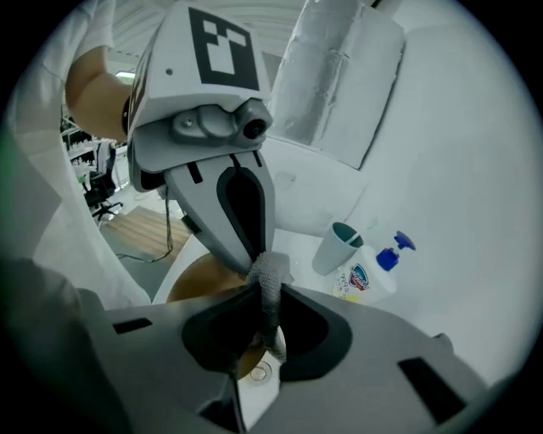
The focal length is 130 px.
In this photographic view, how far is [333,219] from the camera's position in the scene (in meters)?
0.429

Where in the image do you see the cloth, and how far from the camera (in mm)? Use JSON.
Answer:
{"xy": [267, 284], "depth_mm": 83}

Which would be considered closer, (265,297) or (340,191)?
(265,297)

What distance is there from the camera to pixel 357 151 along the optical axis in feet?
1.206

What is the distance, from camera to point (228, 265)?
0.111 meters

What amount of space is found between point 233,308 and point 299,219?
405mm

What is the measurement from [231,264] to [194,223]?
0.158ft

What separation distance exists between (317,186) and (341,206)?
114mm

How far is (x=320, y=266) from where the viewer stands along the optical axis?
0.285 meters

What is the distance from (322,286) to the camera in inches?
10.69

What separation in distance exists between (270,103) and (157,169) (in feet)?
1.393

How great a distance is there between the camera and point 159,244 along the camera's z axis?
3.096 ft

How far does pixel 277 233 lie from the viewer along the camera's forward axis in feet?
1.252

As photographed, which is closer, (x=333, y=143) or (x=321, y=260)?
(x=321, y=260)

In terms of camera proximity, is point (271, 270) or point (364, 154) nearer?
point (271, 270)

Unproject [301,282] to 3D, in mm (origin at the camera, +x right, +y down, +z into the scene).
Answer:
(69, 147, 271)

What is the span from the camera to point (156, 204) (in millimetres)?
1167

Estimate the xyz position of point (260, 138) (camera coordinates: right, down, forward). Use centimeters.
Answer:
(-1.0, -7.7, 11.1)
